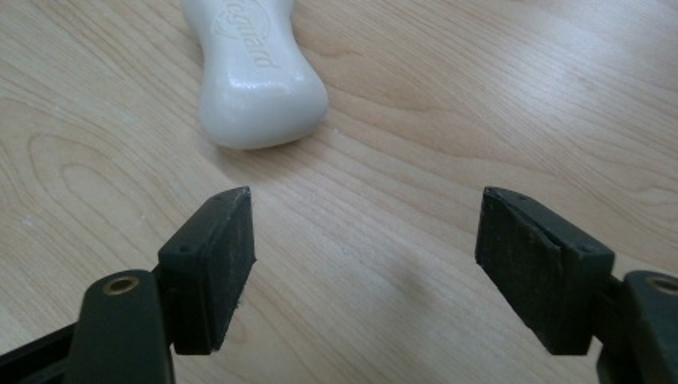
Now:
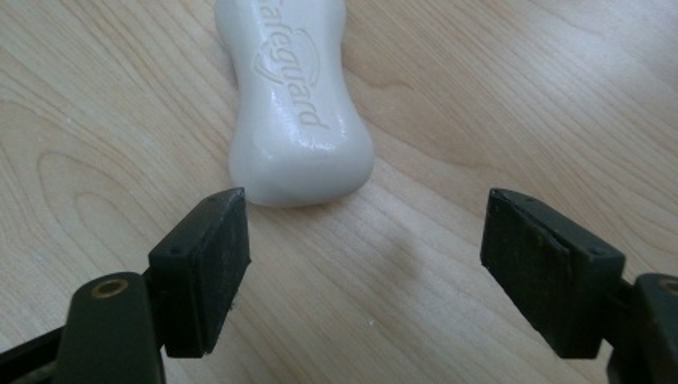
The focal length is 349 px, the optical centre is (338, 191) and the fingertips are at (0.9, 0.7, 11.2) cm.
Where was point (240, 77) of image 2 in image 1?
[203, 42]
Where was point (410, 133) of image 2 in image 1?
[363, 89]
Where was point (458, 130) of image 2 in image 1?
[406, 82]
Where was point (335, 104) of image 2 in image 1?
[285, 52]
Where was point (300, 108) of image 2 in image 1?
[255, 55]
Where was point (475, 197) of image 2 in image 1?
[430, 134]
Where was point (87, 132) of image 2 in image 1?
[73, 115]
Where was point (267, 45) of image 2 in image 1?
[224, 13]
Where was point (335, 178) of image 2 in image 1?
[293, 113]
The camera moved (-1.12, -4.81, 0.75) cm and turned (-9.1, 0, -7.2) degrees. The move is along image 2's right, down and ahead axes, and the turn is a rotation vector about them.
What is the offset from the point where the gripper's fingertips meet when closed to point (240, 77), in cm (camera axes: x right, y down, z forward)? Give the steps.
Match in image 1: (203, 42)
Lens distortion: small
With the camera's turn undone = (203, 42) rotated by (9.1, 0, 7.2) degrees = (216, -47)
Shift in y = -47 − 77 = -124 px
Pixels from centre = -47 − 191 = -238 px
Depth = (focal length × move down − pixels from centre × move ahead) / shift = (349 × (-4.81) − (-238) × 0.75) / (-124) = (-1678.69 − (-178.5)) / (-124) = -1500.19 / (-124) = 12.1 cm
Right of the camera = (x − centre x) × depth / focal length = (240 − 338) × 12.1 / 349 = -3.4 cm
Down from the camera = (y − centre y) × depth / focal length = (77 − 191) × 12.1 / 349 = -4.0 cm
Offset = (right, down, depth) − fingertips = (-3.4, -4.0, 12.1) − (0.9, 0.7, 11.2) = (-4.3, -4.7, 0.9) cm
Would the fingertips close on that exact spot? no
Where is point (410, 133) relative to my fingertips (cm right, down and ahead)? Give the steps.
Match in image 1: (363, 89)
Lens distortion: small
With the camera's turn undone = (363, 89) rotated by (9.1, 0, 7.2) degrees = (382, 30)
Shift in y = 30 − 133 = -103 px
Pixels from centre = 30 − 191 = -161 px
Depth = (focal length × move down − pixels from centre × move ahead) / shift = (349 × (-4.81) − (-161) × 0.75) / (-103) = (-1678.69 − (-120.75)) / (-103) = -1557.94 / (-103) = 15.1 cm
Right of the camera = (x − centre x) × depth / focal length = (410 − 338) × 15.1 / 349 = 3.1 cm
Down from the camera = (y − centre y) × depth / focal length = (133 − 191) × 15.1 / 349 = -2.5 cm
Offset = (right, down, depth) − fingertips = (3.1, -2.5, 15.1) − (0.9, 0.7, 11.2) = (2.2, -3.2, 3.9) cm
Would the fingertips close on that exact spot? no
